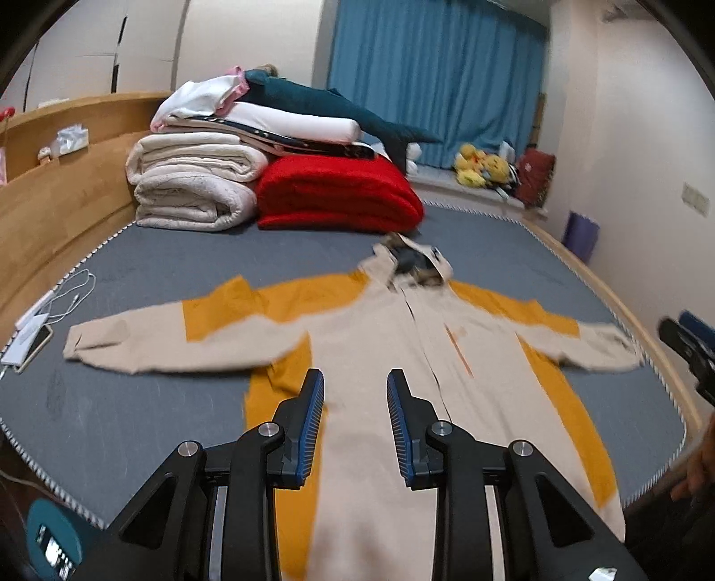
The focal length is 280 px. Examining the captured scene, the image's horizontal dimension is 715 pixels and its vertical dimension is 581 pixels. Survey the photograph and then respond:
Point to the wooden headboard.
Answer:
(49, 201)

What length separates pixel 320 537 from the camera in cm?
22.8

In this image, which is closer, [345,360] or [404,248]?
[345,360]

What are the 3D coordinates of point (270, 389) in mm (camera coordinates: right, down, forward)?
(-133, 135, 403)

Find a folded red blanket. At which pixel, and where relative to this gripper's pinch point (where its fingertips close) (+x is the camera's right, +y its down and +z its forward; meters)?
(335, 192), offset (-0.064, -0.395, 0.713)

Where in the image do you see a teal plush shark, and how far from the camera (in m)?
(330, 107), 0.874 m

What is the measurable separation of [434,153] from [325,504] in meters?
2.189

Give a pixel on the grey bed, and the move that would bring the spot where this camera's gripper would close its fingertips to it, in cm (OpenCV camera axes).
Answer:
(147, 277), offset (-58.2, -10.8, 48.1)

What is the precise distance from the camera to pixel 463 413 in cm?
39.3

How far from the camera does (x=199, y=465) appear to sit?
0.062 metres

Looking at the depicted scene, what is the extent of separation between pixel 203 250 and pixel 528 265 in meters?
1.189

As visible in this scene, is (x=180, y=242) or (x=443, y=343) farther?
(x=180, y=242)

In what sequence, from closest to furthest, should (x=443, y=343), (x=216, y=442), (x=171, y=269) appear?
(x=216, y=442) < (x=443, y=343) < (x=171, y=269)

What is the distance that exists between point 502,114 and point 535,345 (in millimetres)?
2068

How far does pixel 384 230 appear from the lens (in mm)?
963

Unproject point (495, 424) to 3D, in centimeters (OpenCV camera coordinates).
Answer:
(22.6, 19.5, 37.1)

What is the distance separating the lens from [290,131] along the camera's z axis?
32.42 inches

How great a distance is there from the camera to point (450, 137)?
5.729 feet

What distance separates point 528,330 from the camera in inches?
22.79

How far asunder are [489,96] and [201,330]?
237.9 centimetres

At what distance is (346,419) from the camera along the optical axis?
353mm
